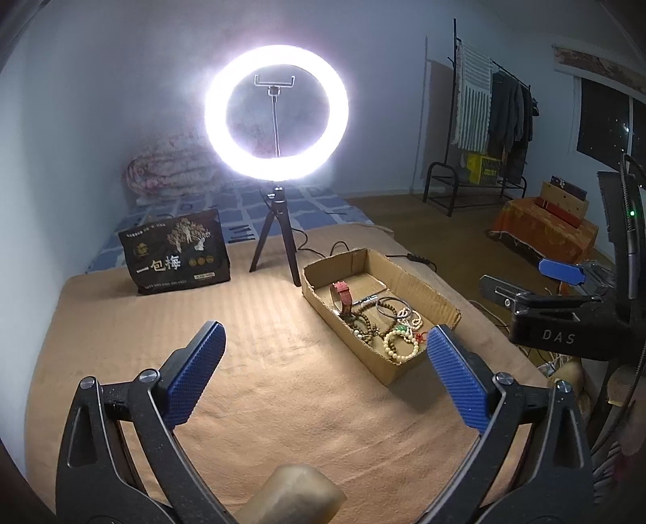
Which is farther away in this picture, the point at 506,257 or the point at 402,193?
It's the point at 402,193.
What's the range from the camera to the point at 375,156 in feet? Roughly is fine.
The camera is 6 ft from the point at 375,156.
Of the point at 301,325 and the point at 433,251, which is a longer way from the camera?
The point at 433,251 is further.
